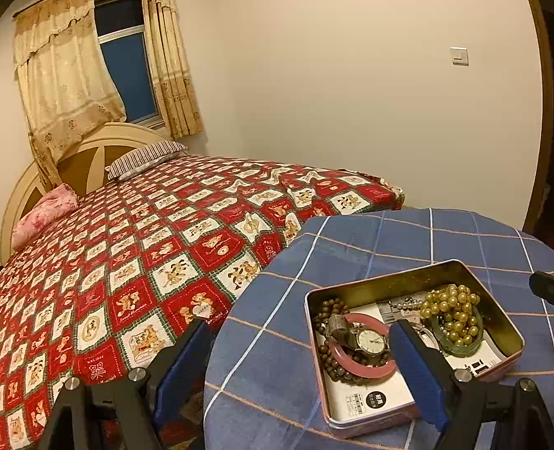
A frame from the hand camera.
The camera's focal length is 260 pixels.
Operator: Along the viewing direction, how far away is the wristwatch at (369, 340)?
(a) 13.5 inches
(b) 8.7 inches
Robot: b
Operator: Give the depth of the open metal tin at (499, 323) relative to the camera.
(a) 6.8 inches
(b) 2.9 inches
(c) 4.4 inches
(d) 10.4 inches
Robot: a
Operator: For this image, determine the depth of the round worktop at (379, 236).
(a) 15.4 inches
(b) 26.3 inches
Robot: a
